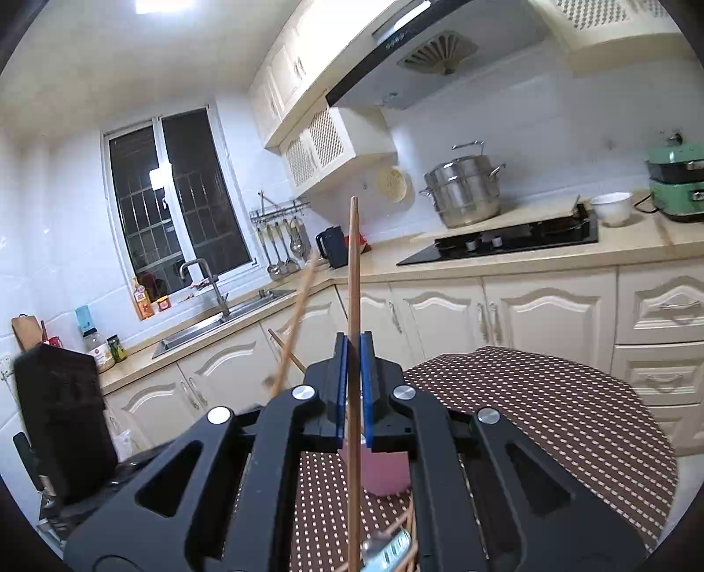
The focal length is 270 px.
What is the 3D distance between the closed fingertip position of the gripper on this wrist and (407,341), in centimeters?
103.1

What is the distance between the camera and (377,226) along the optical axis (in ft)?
6.007

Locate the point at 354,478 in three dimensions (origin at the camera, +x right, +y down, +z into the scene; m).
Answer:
(0.001, 0.088, 0.090)

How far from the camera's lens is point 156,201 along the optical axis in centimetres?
142.2

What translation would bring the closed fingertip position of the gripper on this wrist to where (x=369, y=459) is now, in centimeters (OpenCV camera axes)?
(1.5, 15.1, 9.4)

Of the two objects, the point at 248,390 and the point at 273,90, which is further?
the point at 273,90

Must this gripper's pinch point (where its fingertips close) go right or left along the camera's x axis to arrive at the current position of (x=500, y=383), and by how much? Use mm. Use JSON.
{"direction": "right", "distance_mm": 231}

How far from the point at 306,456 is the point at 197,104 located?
2.231 meters

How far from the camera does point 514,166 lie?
990 millimetres

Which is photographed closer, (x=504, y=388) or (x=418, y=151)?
(x=504, y=388)

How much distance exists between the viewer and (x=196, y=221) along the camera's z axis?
5.167ft

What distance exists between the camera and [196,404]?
92.7cm

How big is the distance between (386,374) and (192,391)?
119.3 centimetres

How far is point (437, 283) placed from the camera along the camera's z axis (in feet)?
2.843

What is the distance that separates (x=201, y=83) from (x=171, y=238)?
1144mm

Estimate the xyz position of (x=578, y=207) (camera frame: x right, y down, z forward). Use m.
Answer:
(0.739, -0.213, 0.639)

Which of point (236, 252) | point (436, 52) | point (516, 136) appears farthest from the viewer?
point (236, 252)

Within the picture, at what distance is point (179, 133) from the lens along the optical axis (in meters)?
1.479

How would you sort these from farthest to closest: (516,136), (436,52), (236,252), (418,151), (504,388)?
(236,252)
(418,151)
(516,136)
(436,52)
(504,388)

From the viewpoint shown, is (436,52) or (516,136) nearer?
(436,52)

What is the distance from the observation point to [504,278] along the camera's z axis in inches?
26.08

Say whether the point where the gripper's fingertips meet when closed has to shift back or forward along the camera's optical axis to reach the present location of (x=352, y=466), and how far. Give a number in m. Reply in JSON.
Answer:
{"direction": "back", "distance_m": 0.037}

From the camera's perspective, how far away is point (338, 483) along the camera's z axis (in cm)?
27.8

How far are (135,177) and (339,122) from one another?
1425mm

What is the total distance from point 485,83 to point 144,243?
212.4cm

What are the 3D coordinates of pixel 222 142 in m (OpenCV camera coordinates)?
(-0.936, -0.932, 1.627)

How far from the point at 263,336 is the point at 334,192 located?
127.3 centimetres
